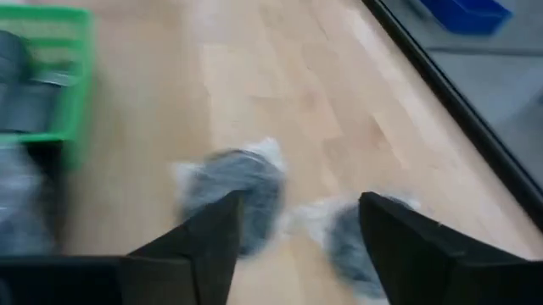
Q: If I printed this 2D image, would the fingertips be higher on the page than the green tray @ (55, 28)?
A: No.
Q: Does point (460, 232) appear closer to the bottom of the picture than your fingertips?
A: Yes.
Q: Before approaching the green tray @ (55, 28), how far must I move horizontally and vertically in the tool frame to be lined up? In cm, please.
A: You'd move 21.3 cm left and 7.6 cm up.
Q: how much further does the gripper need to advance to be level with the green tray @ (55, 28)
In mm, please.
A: About 179 mm along the axis.
